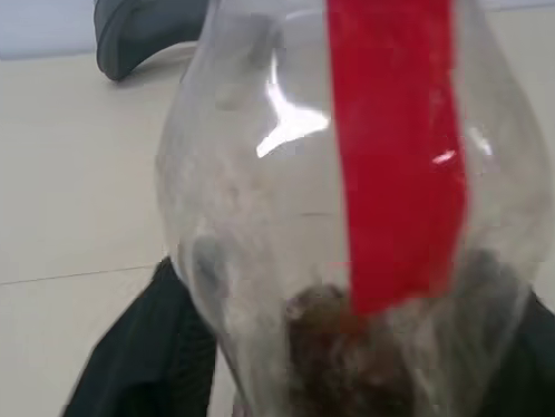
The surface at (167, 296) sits seven centimetres from the camera.
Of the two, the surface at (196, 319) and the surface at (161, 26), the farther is the surface at (161, 26).
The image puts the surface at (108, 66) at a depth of forty-one centimetres.
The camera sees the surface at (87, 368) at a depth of six centimetres.
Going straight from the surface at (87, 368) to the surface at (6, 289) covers nineteen centimetres.
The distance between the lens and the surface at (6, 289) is twenty-two centimetres.
